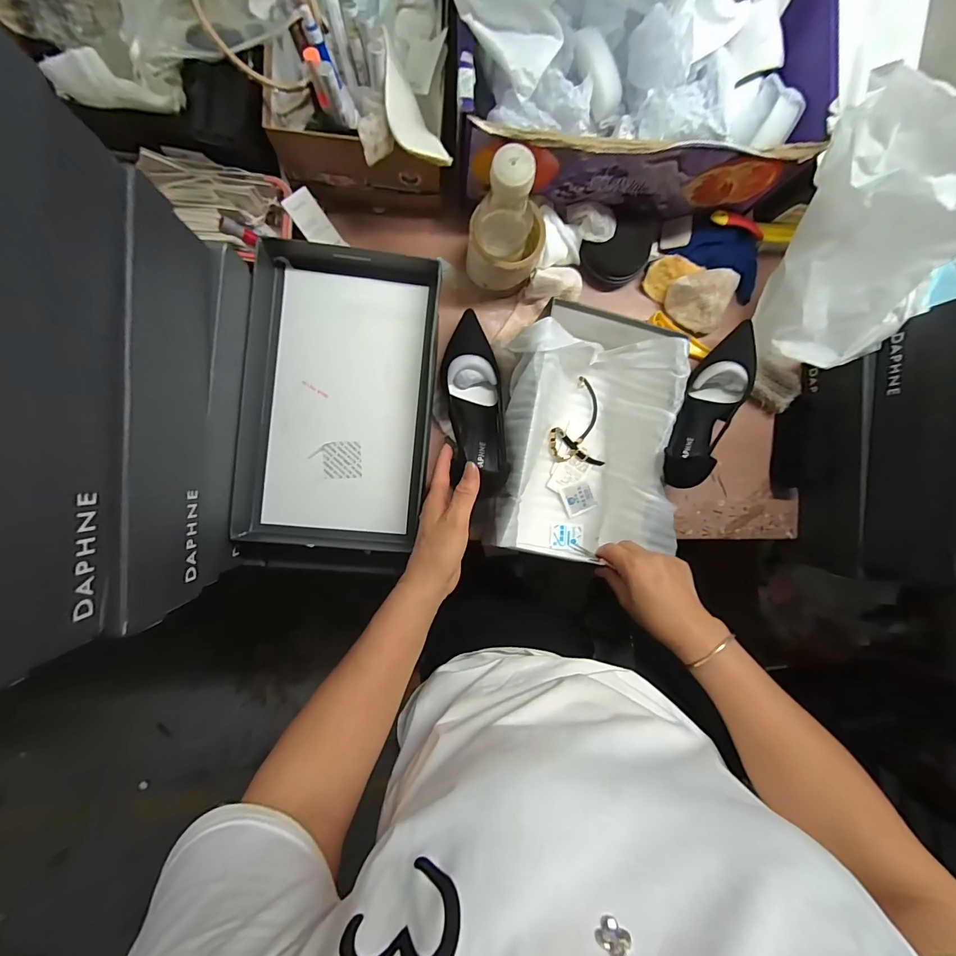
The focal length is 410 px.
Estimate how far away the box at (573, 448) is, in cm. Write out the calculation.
Edge pixels: (574, 303), (574, 562)
Real span ≈ 32.6 cm
Apparent span = 562 - 303 = 259 px
Distance from the camera = focal length * real span / apparent span = 410 * 32.6 / 259 = 51.6 cm
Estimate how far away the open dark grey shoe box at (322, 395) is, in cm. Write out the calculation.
Edge pixels: (352, 248), (322, 548)
Real span ≈ 32.9 cm
Apparent span = sqrt((352 - 322)^2 + (548 - 248)^2) = 301 px
Distance from the camera = focal length * real span / apparent span = 410 * 32.9 / 301 = 44.8 cm
